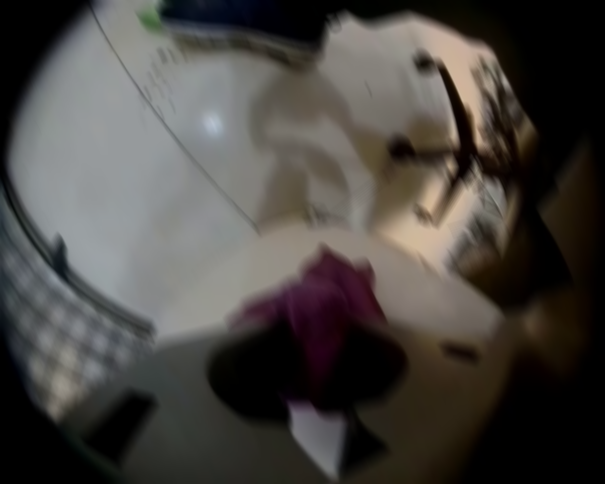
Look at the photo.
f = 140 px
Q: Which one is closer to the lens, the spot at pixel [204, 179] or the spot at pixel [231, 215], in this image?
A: The spot at pixel [204, 179].
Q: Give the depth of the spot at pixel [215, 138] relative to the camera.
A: 20.4 cm.
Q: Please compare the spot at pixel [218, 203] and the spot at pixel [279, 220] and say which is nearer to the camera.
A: The spot at pixel [218, 203].
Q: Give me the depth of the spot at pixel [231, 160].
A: 23.5 cm.
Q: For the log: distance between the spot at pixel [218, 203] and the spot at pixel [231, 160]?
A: 9.0 cm.
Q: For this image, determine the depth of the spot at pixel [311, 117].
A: 23.9 cm.
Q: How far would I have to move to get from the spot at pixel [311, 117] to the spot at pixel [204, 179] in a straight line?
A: 24.9 cm.
